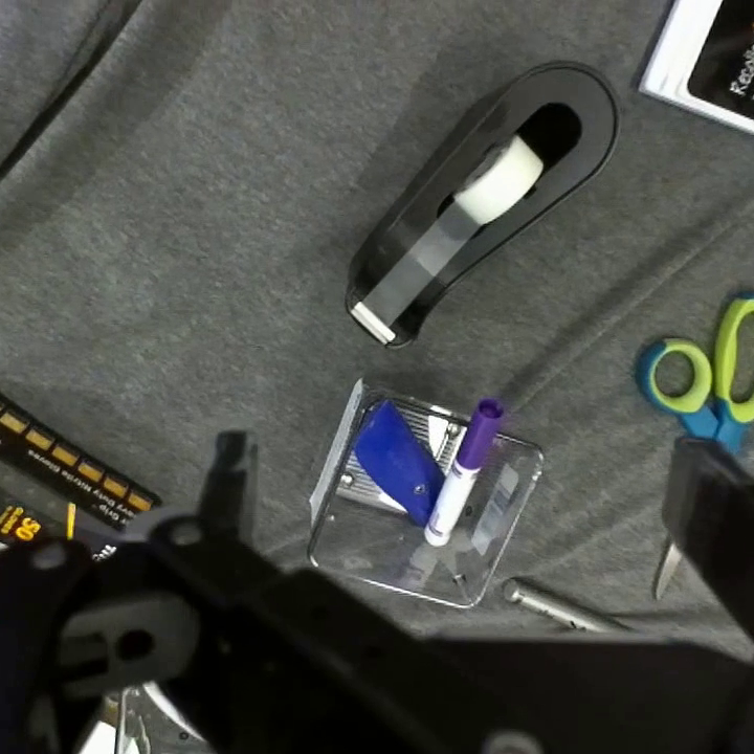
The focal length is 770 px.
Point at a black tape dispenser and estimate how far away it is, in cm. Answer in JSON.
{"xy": [524, 150], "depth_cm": 37.2}
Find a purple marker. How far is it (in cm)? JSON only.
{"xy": [482, 430], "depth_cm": 36.8}
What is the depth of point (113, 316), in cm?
44.0
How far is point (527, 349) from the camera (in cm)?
46.3
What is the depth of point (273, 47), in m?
0.41
